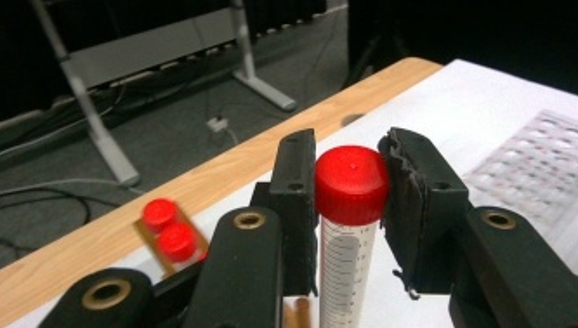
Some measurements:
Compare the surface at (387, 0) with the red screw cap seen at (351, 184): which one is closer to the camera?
red screw cap seen at (351, 184)
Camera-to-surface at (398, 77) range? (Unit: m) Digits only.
0.65
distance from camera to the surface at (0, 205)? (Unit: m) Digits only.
1.42
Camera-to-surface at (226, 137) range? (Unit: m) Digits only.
1.60
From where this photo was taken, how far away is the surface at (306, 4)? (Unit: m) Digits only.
2.46
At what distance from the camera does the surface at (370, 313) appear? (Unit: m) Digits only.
0.31
